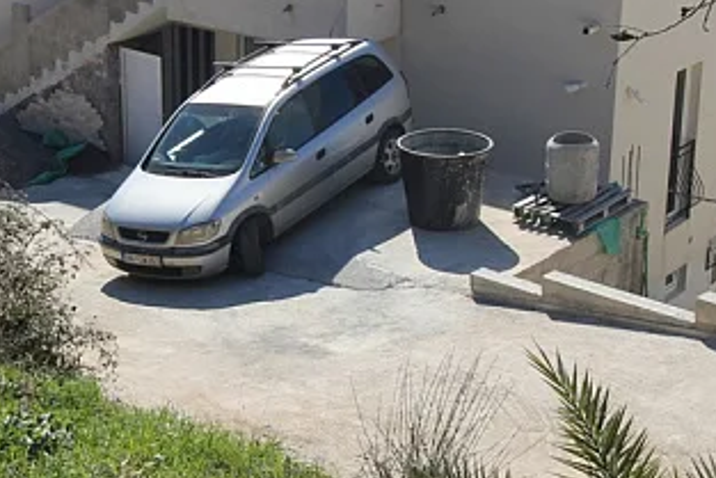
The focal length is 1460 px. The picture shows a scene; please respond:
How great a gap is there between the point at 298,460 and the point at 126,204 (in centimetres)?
602

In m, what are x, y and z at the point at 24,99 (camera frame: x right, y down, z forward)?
(-4.97, -2.07, 21.43)

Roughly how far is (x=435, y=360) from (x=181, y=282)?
3577mm

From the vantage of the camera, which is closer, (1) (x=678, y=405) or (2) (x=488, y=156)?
(1) (x=678, y=405)

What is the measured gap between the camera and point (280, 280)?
565 inches

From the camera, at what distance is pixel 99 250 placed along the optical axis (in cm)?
1581

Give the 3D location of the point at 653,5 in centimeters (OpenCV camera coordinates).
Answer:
(347, -275, 1716)

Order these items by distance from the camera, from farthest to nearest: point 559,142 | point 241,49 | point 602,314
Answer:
point 241,49 → point 559,142 → point 602,314

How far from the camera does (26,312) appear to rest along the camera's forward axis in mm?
9973

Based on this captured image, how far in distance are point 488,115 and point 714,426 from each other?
317 inches

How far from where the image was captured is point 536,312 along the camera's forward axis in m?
13.2

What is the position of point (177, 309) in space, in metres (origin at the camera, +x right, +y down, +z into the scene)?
(-1.69, 0.66, 13.58)

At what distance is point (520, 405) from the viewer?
34.5 ft

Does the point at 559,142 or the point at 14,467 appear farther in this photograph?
the point at 559,142

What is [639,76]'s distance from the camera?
17.4 m

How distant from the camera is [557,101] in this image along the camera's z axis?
17.2m

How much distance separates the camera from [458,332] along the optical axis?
12558 millimetres

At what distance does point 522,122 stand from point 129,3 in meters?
5.74

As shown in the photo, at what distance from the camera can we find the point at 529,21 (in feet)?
56.5

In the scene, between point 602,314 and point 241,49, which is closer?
point 602,314

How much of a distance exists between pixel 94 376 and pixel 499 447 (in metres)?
2.86

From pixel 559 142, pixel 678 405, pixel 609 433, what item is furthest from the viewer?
pixel 559 142

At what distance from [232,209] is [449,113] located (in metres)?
4.85
